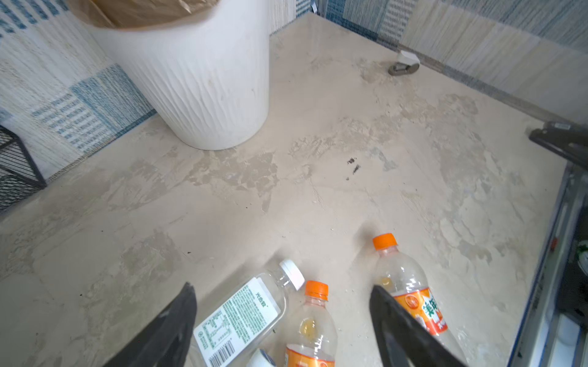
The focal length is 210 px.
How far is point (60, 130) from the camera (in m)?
0.381
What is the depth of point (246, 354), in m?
0.268
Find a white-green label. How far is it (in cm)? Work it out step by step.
Position in the image: (233, 325)
Endpoints: (220, 307), (250, 341)
Size in the image = √((250 - 220)² + (341 - 307)²) = 45 px
Actual size ≈ 5.2 cm
Distance = focal length × actual size / size in the image = 210 × 5.2 / 45 = 24.3 cm
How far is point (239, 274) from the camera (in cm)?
31.3
